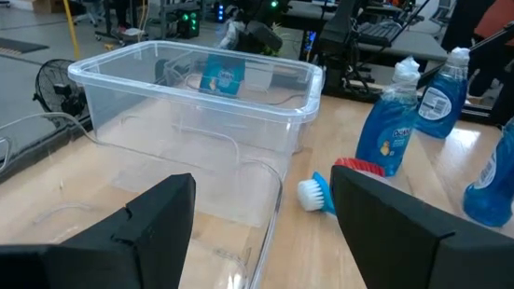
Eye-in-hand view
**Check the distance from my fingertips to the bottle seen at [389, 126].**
~36.1 cm

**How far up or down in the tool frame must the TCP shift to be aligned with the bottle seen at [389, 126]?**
down 8.6 cm

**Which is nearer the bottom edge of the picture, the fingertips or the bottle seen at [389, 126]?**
the fingertips

